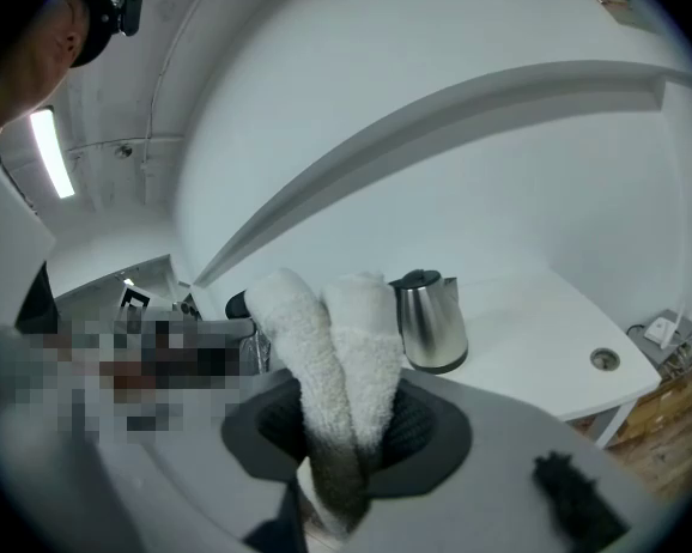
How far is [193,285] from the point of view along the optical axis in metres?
2.577

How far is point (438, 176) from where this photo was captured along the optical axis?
0.592m

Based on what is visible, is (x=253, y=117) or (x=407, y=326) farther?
(x=253, y=117)

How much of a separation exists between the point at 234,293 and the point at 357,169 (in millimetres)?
1961

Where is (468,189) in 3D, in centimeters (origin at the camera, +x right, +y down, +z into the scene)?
(45.7, -32.2, 55.3)

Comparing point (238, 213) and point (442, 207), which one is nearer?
point (442, 207)

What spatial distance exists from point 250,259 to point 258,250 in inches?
6.73

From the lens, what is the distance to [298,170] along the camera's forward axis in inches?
28.77

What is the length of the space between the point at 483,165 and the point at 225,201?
1.546m

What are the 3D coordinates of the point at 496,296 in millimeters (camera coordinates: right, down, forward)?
(516, 71, 513)

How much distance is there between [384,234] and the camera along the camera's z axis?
0.794 m

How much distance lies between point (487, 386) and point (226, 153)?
170.0 cm

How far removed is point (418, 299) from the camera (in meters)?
0.338

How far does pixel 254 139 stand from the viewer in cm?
81.1

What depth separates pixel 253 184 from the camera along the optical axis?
3.044 ft

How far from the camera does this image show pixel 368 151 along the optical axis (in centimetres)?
68.9

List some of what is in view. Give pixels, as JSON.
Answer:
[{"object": "folded white cloth", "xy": [337, 338]}]

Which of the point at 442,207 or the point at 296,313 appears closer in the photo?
the point at 296,313
